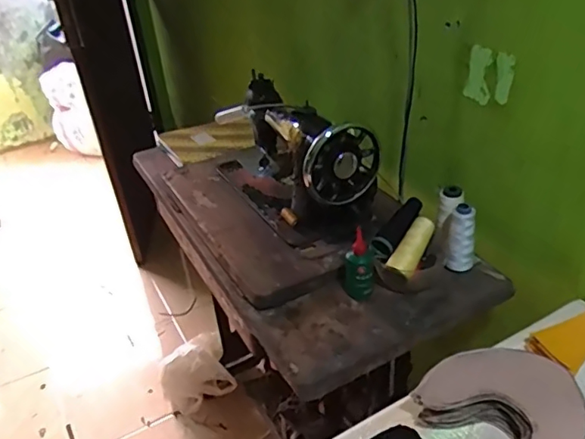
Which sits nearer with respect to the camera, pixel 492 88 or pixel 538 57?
pixel 538 57

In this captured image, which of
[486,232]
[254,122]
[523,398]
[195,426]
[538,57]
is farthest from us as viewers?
[195,426]

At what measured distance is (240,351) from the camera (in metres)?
1.577

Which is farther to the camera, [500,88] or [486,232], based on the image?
[486,232]

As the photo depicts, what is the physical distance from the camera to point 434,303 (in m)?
0.804

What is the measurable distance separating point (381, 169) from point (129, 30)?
4.634 feet

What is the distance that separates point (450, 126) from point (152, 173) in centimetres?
64.0

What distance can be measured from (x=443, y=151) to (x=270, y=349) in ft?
1.479

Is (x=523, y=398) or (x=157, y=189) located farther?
(x=157, y=189)

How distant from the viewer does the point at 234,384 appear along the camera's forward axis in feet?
5.010

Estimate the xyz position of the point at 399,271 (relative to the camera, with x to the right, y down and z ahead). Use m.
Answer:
(0.160, 0.077, 0.806)

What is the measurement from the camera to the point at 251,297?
2.752ft

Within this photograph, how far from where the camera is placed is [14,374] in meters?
1.815

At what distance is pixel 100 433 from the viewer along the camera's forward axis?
1522 mm

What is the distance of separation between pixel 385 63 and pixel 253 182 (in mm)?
351

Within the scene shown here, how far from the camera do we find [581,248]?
753 millimetres

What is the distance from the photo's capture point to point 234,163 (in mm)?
1170

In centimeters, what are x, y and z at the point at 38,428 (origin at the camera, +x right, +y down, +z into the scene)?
(-71.6, 59.2, 157.1)

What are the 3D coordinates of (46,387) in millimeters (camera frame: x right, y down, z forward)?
(-735, 502, 1662)

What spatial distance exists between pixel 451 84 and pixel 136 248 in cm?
147.3

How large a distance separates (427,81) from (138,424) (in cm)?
120.7

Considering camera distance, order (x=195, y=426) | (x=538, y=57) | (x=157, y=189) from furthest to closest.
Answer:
(x=195, y=426) → (x=157, y=189) → (x=538, y=57)

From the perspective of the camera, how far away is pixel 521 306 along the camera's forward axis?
33.95 inches
